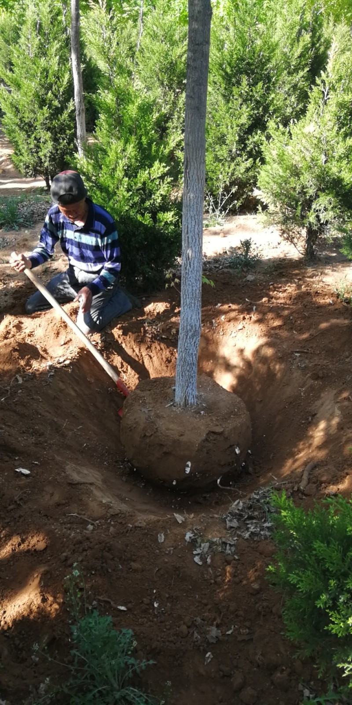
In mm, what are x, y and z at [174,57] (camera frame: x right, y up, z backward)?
(-45, 6637, -11039)

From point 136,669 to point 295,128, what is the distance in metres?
6.10

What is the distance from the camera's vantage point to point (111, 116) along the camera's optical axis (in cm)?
539

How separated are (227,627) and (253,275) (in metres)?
4.46

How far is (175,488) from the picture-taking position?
13.2 ft

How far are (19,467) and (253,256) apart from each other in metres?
4.32

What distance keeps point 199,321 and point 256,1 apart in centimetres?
923

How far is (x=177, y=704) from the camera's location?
7.54ft

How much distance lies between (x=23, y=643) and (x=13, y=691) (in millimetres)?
246

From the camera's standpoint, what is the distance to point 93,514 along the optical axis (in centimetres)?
321

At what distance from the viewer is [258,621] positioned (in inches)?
101

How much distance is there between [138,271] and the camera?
5.69 metres

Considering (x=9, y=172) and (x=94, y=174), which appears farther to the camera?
(x=9, y=172)

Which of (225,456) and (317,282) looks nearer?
(225,456)

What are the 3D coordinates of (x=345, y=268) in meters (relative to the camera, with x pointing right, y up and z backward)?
(2.17, 1.08, -6.28)

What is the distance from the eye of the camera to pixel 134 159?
5.34m

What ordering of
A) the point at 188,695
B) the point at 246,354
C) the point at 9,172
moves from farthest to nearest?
1. the point at 9,172
2. the point at 246,354
3. the point at 188,695

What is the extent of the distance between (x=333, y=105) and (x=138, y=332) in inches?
145

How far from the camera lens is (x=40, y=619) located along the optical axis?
2.59 m

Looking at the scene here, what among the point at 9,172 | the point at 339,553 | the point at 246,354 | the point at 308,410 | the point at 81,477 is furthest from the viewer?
the point at 9,172

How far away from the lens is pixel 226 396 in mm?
4277

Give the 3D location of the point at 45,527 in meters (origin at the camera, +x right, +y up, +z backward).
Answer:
(-0.81, -1.08, -3.03)
